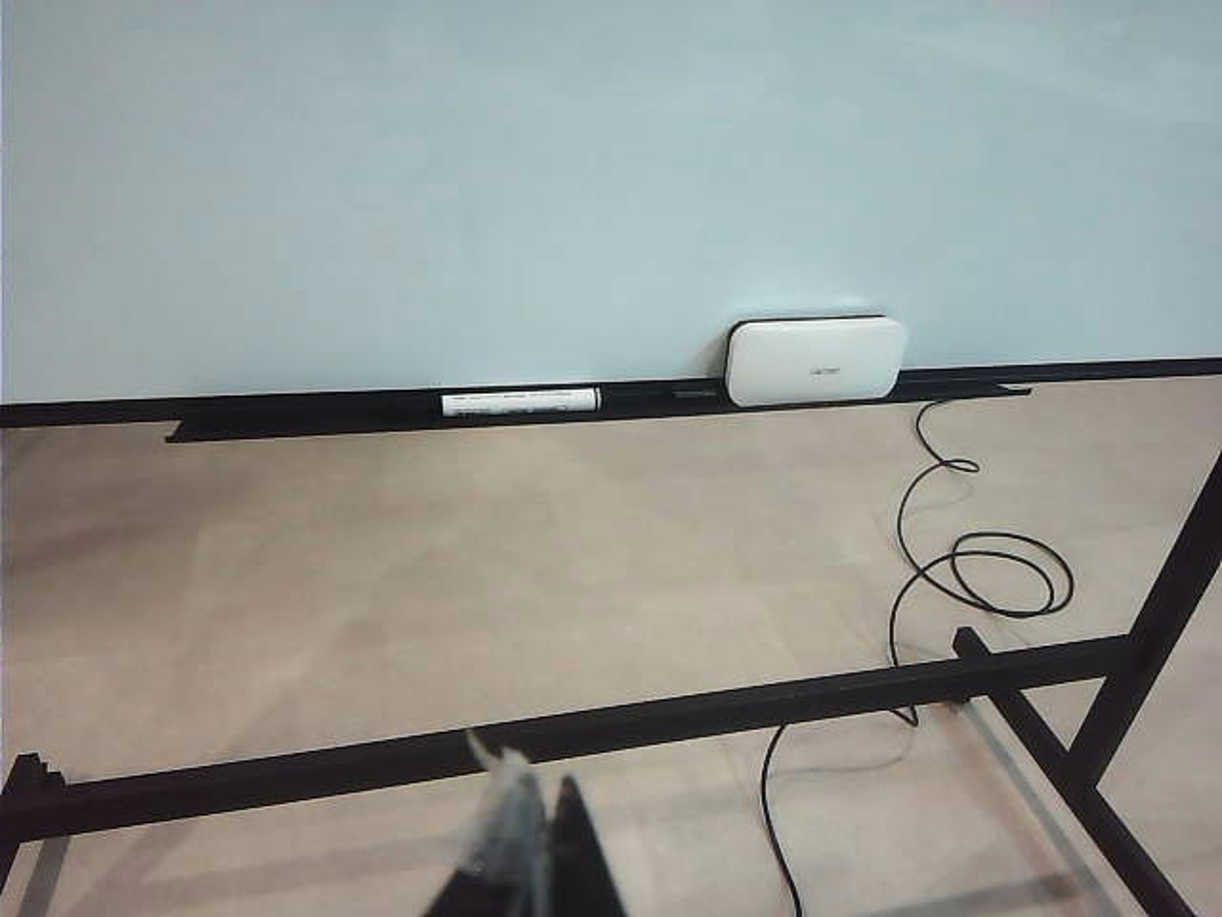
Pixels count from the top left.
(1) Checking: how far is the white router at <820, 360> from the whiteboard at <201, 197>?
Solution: 40.5 centimetres
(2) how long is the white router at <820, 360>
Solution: 13.2 centimetres
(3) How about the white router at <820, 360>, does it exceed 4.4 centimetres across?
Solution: Yes
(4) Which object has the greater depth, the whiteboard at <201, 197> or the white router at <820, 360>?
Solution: The white router
